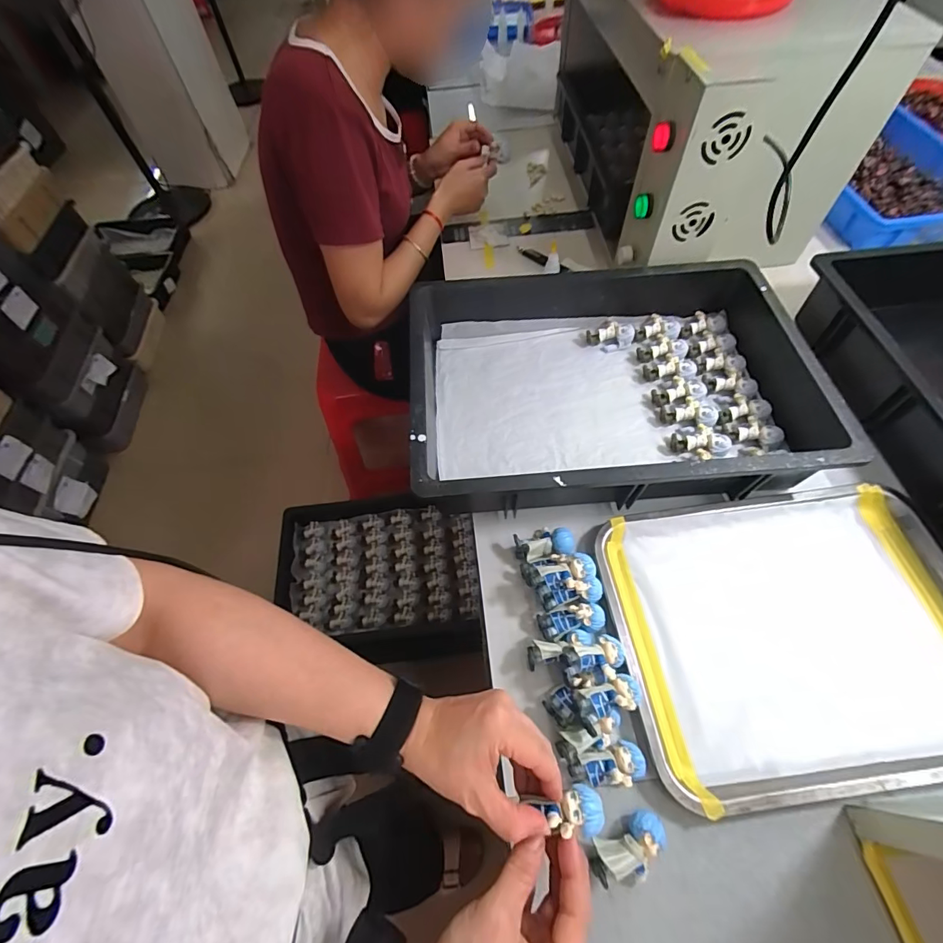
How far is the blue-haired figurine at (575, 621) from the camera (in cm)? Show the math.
Opposite edges: (538, 627), (605, 614)
Real span ~ 6.7 cm
Span in the image = sqrt((605 - 538)**2 + (627 - 614)**2) = 68 px
Focal length ~ 440 px
Distance from the camera = focal length * real span / span in the image = 440 * 6.7 / 68 = 43.4 cm
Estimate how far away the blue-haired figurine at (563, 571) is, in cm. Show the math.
Opposite edges: (522, 574), (595, 563)
Real span ~ 7.4 cm
Span in the image = sqrt((595 - 522)**2 + (574 - 563)**2) = 74 px
Distance from the camera = focal length * real span / span in the image = 440 * 7.4 / 74 = 44.0 cm
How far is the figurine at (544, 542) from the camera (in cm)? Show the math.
Opposite edges: (514, 550), (574, 539)
Real span ~ 6.6 cm
Span in the image = sqrt((574 - 514)**2 + (550 - 539)**2) = 61 px
Distance from the camera = focal length * real span / span in the image = 440 * 6.6 / 61 = 47.6 cm
